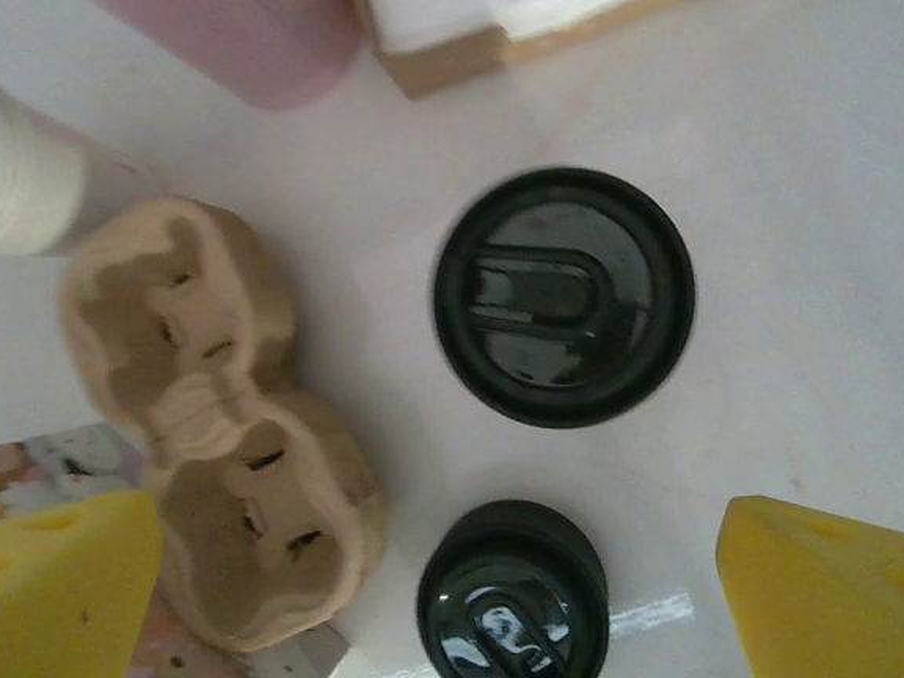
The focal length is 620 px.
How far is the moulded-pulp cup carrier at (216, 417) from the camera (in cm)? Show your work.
Real size ≈ 21.4 cm
Opposite edges: (127, 210), (308, 628)
Size in the image = √((308 - 127)² + (628 - 210)²) = 456 px
Depth = focal length · real size / size in the image = 620 · 21.4 / 456 = 29.1 cm
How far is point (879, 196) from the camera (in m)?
0.280
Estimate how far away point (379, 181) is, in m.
0.347
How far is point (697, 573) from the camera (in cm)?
29.4
